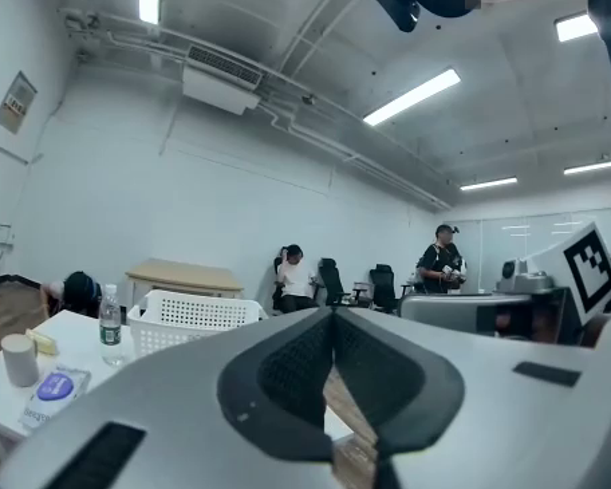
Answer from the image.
### Which one is farther, camera-wise: pixel (311, 186) or pixel (186, 166)?
pixel (311, 186)

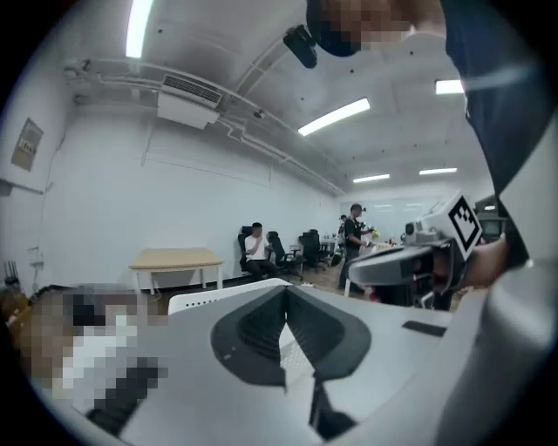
### Which one is farther, camera-wise: pixel (363, 206) or pixel (268, 110)?
pixel (363, 206)

